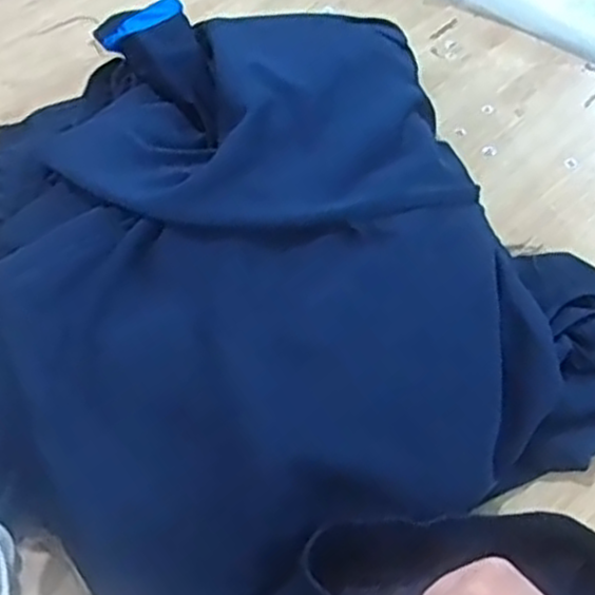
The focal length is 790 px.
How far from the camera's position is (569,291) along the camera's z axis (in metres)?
0.607

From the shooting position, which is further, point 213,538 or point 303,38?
point 303,38

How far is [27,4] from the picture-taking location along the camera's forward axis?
90.7cm

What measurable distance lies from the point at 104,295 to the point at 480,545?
10.96 inches

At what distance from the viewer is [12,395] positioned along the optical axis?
47.8 cm

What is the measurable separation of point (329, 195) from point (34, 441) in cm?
23.4

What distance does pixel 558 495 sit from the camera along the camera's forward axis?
540 millimetres

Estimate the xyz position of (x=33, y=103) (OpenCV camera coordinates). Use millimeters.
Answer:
(-260, -193, 811)

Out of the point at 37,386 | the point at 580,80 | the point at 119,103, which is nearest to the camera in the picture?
the point at 37,386

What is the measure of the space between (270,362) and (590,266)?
30.2 cm

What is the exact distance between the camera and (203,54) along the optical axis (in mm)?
633

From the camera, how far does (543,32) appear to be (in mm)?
833

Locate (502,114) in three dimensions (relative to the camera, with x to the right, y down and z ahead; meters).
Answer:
(0.203, -0.181, 0.760)

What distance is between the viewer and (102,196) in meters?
0.525

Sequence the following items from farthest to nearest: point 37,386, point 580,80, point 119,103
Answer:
point 580,80
point 119,103
point 37,386

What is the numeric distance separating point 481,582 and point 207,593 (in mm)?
196

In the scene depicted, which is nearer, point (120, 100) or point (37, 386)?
point (37, 386)

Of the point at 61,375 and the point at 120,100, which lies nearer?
the point at 61,375

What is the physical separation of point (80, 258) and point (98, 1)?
51.5 centimetres

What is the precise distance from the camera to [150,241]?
1.669ft

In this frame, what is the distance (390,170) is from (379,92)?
86mm

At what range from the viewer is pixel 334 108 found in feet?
1.915

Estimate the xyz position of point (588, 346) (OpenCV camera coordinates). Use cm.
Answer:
(21.7, 3.7, 57.9)
